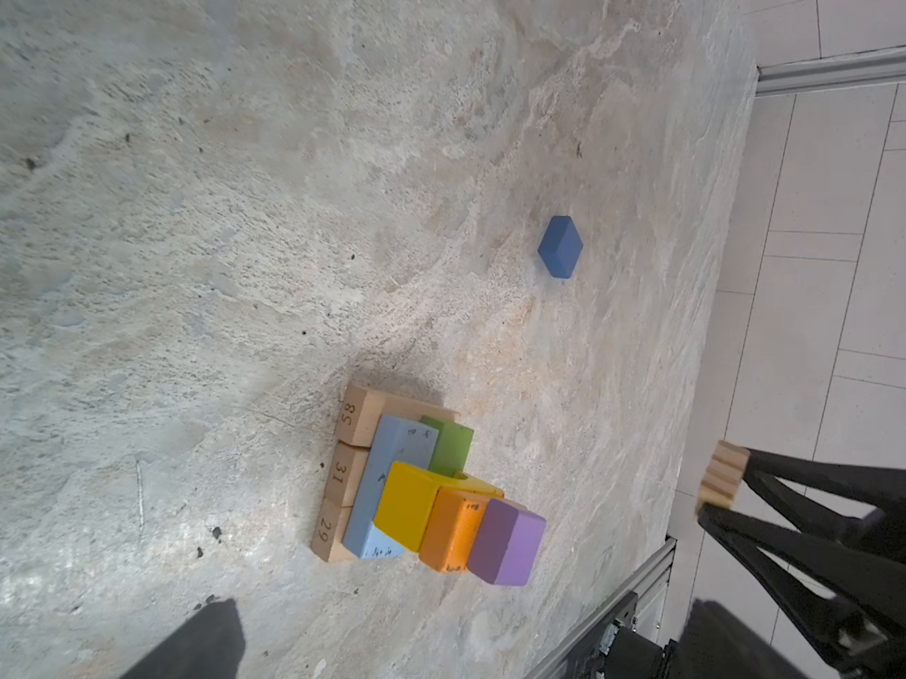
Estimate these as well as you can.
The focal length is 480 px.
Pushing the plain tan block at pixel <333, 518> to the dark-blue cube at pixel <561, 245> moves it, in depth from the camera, farther
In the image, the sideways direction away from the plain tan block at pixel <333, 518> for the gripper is right.
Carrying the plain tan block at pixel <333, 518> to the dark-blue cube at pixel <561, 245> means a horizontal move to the right in the frame.
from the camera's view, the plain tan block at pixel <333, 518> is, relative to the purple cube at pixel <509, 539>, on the left.
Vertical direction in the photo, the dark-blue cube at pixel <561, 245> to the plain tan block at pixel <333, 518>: down.
